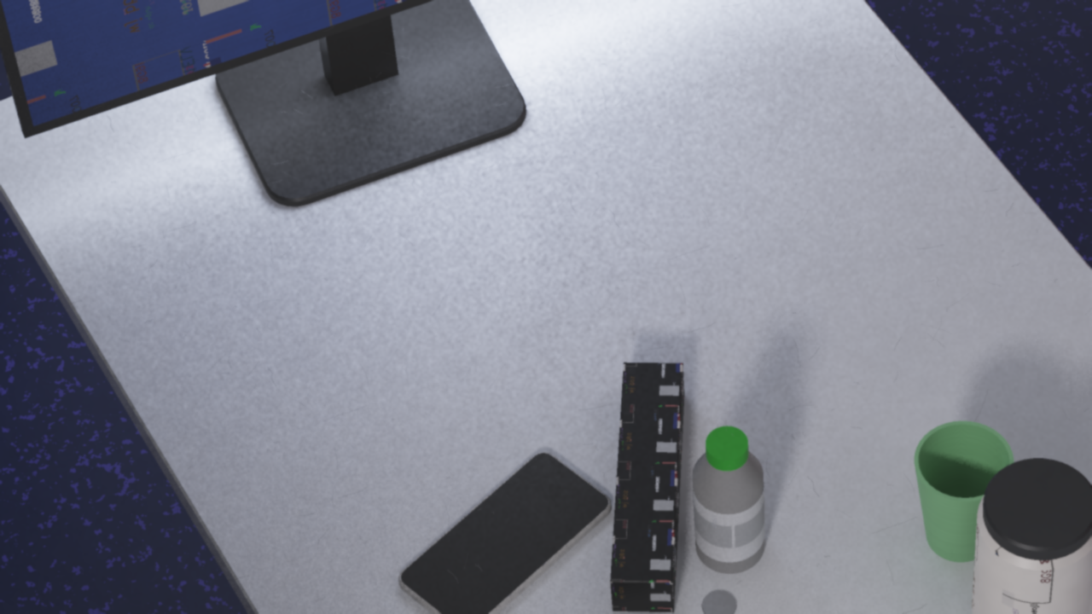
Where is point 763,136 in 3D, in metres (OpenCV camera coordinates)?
(0.172, -0.135, 2.863)

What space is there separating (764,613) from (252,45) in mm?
612

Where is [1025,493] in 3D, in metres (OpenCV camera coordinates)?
(0.327, 0.127, 2.469)

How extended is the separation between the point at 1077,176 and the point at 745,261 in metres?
1.089

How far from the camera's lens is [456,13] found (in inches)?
116.18

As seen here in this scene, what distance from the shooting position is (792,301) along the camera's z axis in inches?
108.62

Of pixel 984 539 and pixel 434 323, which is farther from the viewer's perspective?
pixel 434 323

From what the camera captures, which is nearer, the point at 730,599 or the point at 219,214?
the point at 730,599

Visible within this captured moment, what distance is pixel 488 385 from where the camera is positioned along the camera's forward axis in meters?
2.727

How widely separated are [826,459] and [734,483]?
6.03 inches

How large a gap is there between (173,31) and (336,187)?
18.6cm

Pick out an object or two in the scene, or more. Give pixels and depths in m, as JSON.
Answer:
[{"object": "phone", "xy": [506, 540], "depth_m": 2.628}, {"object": "bottle", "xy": [728, 503], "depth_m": 2.539}]

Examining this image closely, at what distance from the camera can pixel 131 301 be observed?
9.177 ft

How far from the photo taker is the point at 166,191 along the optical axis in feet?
9.397

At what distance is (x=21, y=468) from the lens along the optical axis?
363.8 cm

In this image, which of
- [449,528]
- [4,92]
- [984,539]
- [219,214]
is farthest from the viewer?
[4,92]

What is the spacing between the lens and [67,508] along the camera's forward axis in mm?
3604

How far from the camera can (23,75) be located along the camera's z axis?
8.969 ft
